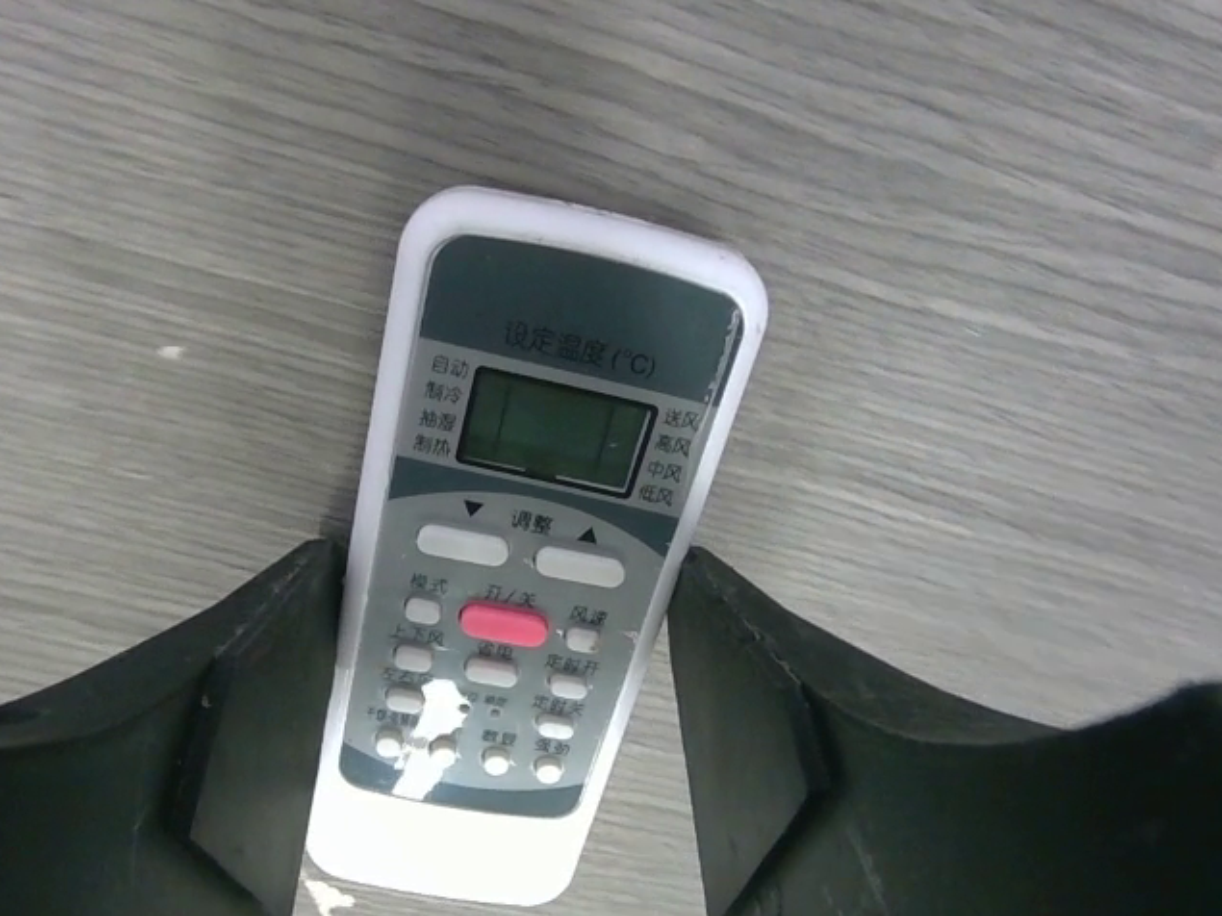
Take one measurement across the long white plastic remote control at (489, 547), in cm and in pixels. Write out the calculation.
Physical size ≈ 5.1 cm
Edges: (354, 523), (673, 581)
Apparent size = √((673 - 354)² + (581 - 523)²) = 324 px
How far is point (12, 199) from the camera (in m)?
0.124
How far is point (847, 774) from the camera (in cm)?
6.9
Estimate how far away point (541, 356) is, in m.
0.118
